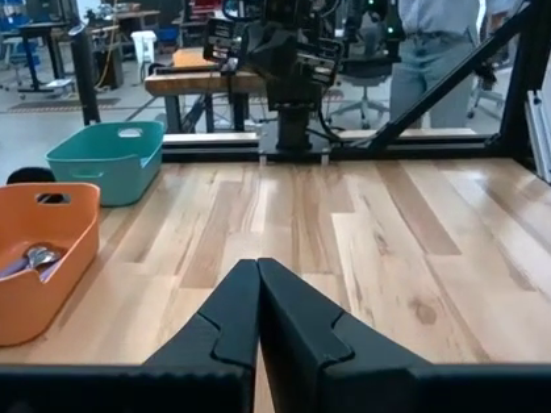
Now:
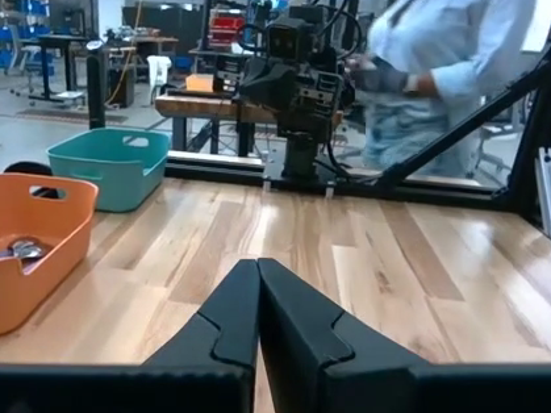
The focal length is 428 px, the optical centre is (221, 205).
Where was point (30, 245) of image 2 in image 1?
[44, 250]
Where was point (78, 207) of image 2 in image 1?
[83, 209]
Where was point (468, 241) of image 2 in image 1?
[463, 192]
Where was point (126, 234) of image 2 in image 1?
[133, 227]
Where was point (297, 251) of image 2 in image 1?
[298, 224]
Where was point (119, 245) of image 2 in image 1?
[127, 238]
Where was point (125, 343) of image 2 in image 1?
[143, 335]
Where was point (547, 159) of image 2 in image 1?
[536, 102]
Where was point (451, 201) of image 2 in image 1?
[445, 154]
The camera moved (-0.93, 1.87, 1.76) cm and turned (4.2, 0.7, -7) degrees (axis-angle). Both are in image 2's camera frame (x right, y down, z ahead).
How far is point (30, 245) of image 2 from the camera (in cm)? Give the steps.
Same point in image 1: (44, 250)
Lens distortion: small
With the camera's turn undone = (44, 250) rotated by (-4.2, -0.7, 7) degrees = (30, 260)
Parallax in y = 260 - 245 = 15 px
Pixels from centre = 260 - 205 = 55 px
Depth = (focal length * move down - pixels from centre * move ahead) / parallax = (428 * 1.87 - 55 * 1.76) / 15 = (800.36 - 96.8) / 15 = 703.56 / 15 = 46.9 cm
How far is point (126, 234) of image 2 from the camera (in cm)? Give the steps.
Same point in image 1: (133, 227)
Lens distortion: small
With the camera's turn undone = (133, 227) rotated by (-4.2, -0.7, 7) degrees = (123, 247)
Parallax in y = 247 - 234 = 13 px
Pixels from centre = 247 - 205 = 42 px
Depth = (focal length * move down - pixels from centre * move ahead) / parallax = (428 * 1.87 - 42 * 1.76) / 13 = (800.36 - 73.92) / 13 = 726.44 / 13 = 55.9 cm
